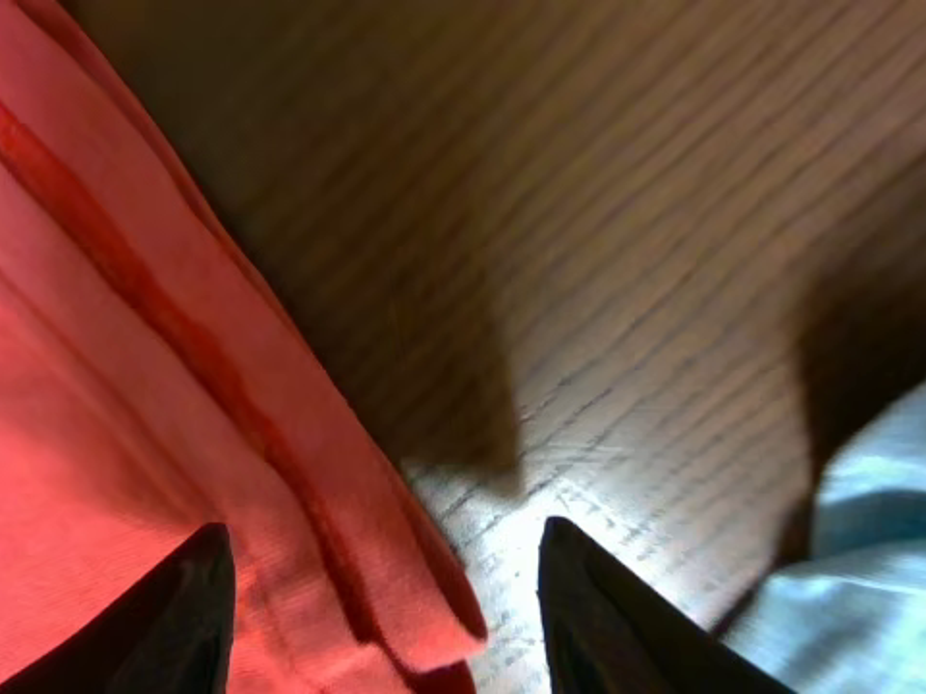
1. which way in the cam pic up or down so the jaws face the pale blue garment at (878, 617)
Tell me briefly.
Down from the camera's view.
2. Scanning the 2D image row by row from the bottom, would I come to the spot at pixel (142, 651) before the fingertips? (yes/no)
Yes.
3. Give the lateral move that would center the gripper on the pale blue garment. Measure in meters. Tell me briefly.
Probably 0.083 m right.
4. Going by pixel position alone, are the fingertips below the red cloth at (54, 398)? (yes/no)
Yes.
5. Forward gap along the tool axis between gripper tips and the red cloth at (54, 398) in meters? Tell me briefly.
0.017 m or so.
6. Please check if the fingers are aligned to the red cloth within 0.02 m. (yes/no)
no
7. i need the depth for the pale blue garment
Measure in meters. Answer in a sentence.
The camera is 0.103 m from the pale blue garment.
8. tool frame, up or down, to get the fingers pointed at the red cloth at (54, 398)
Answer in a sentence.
In the end effector's frame, the vertical direction toward the red cloth at (54, 398) is up.
